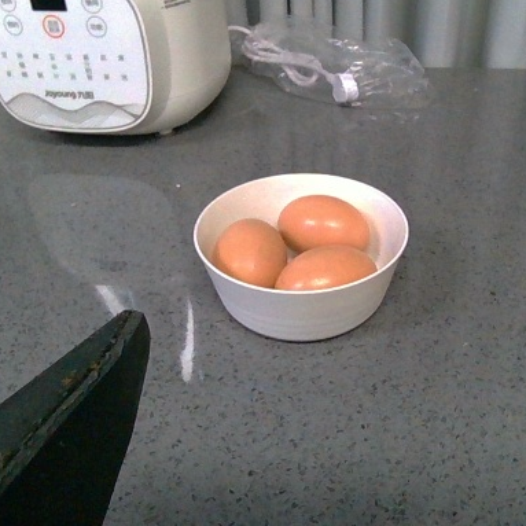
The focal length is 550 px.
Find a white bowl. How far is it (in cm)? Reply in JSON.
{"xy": [276, 313], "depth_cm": 27.3}
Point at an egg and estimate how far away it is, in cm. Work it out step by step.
Location: (331, 265)
Opposite edges: (280, 276), (368, 258)
Size in pixels = √((368 − 280)² + (276 − 258)²) = 90 px
Real size ≈ 4.8 cm
Depth = focal length × real size ÷ size in pixels = 550 × 4.8 ÷ 90 = 29.3 cm
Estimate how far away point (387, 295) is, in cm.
32.5
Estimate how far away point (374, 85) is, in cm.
58.3
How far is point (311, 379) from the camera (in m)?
0.27
